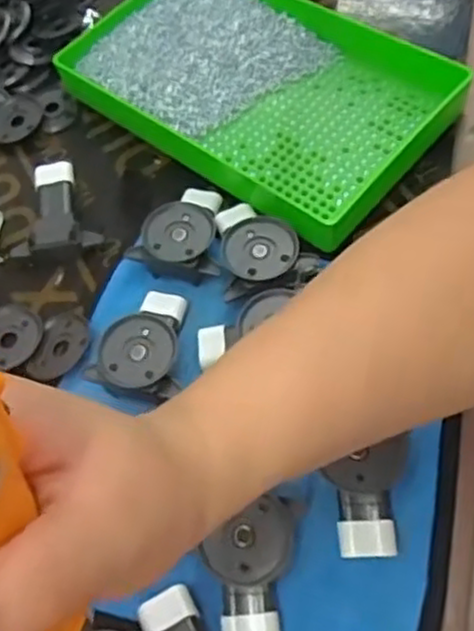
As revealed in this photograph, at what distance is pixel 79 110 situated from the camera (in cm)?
51.4

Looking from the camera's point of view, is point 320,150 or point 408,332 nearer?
point 408,332

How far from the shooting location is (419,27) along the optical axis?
1.734 ft

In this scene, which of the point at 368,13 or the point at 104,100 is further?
the point at 368,13

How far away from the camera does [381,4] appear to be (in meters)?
0.536

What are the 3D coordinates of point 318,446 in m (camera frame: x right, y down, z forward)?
(0.027, 0.043, 0.254)

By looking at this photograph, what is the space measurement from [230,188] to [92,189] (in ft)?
0.331

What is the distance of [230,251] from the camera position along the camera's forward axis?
41.1 cm

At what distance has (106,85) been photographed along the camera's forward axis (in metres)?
0.490

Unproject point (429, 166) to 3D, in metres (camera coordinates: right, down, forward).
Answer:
(0.120, -0.094, 0.460)

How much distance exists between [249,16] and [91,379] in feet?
0.942

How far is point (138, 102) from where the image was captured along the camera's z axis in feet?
1.587

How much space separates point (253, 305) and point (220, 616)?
14.9 cm

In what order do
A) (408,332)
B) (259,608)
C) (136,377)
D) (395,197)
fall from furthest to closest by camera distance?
(395,197) > (136,377) > (259,608) > (408,332)

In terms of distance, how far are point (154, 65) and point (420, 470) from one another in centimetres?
31.7

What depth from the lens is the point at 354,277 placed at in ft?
0.870

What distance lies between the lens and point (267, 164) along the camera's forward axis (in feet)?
1.508

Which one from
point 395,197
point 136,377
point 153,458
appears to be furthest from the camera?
point 395,197

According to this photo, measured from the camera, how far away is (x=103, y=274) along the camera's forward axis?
44.5cm

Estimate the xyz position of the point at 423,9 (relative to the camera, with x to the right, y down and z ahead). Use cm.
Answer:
(13.9, -22.8, 53.4)

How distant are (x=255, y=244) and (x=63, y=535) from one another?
0.269 meters

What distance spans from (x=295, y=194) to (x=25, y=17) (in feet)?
0.889

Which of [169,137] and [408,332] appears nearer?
[408,332]
